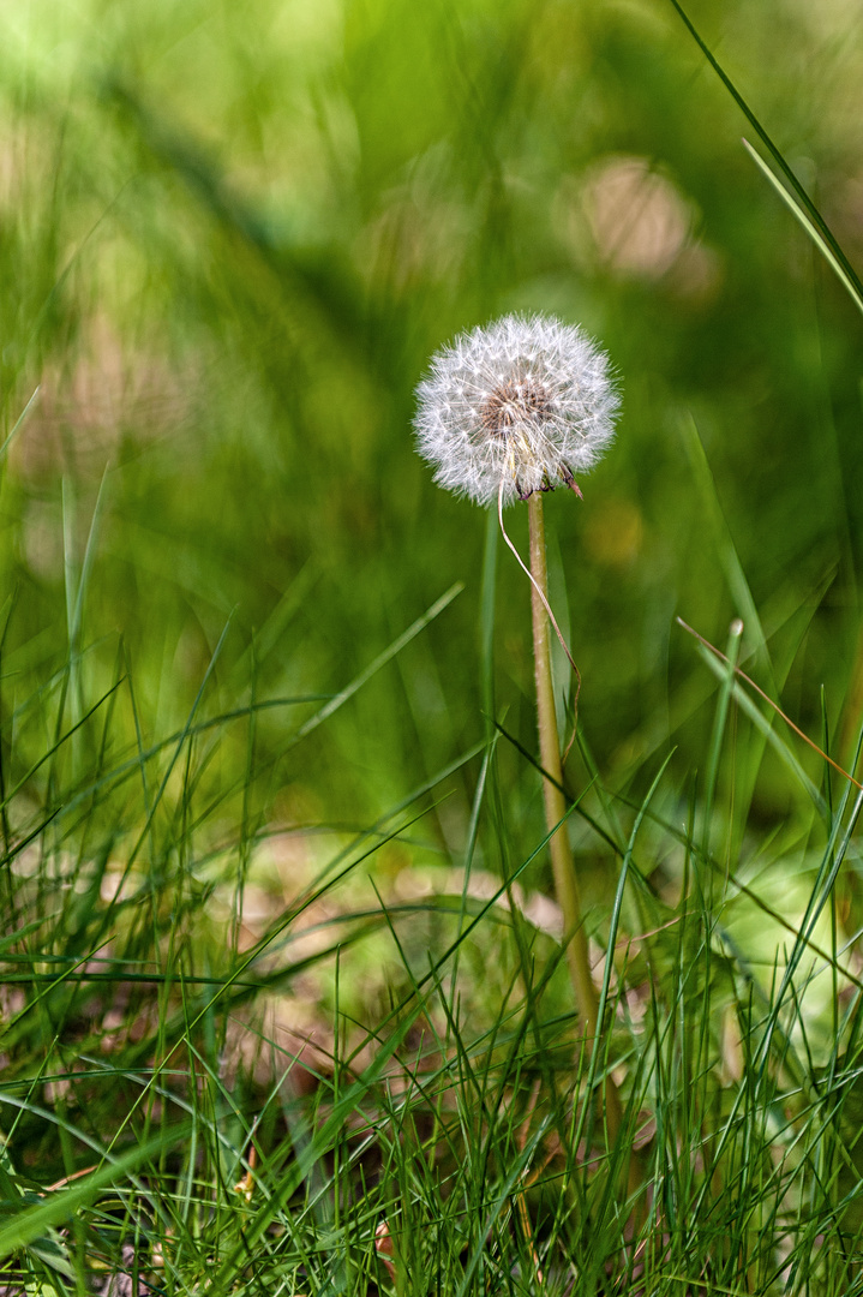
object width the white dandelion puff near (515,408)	0.041 m
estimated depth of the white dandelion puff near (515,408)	0.266 m
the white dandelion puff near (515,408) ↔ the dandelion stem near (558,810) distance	0.079 m
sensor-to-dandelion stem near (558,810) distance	0.262 m
